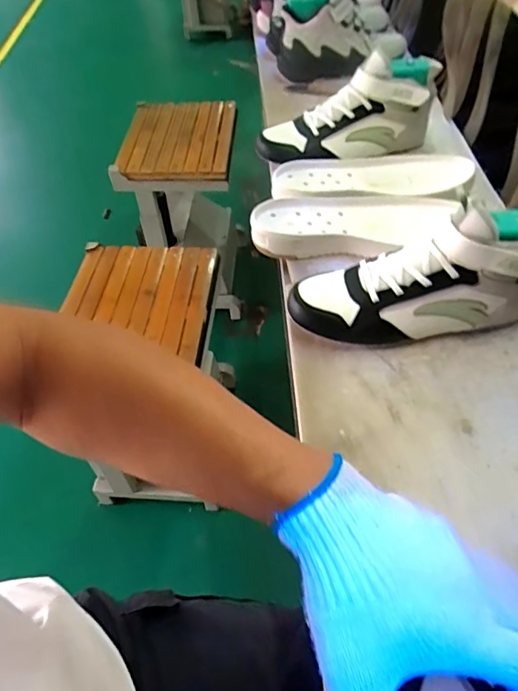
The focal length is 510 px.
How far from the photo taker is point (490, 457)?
461 mm

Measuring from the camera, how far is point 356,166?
0.723 m

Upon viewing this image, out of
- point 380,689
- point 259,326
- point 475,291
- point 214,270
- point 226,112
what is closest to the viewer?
point 380,689

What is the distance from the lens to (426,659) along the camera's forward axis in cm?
25.5

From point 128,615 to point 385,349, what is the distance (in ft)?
1.213

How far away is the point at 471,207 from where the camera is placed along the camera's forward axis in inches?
18.06

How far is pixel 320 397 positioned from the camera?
1.681 feet

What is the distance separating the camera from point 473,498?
440mm

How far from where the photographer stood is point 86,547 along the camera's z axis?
119.6cm

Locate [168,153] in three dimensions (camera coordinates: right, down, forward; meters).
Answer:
(-0.241, -0.510, 1.346)

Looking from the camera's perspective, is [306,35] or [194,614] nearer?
[194,614]

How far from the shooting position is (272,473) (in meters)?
0.285

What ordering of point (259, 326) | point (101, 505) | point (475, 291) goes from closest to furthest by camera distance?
point (475, 291)
point (101, 505)
point (259, 326)

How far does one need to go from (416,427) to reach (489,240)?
0.616ft

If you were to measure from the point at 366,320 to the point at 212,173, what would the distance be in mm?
839

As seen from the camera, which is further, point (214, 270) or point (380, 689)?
point (214, 270)

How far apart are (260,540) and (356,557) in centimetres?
91.5

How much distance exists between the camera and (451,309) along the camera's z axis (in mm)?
516

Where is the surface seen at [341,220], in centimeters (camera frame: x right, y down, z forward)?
(10.9, -16.6, 67.0)

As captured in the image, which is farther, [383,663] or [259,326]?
[259,326]

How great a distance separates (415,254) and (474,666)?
35.8 centimetres

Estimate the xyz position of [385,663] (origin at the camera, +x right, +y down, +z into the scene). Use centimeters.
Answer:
(6.3, 15.9, 25.3)

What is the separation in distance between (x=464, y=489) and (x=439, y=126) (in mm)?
632
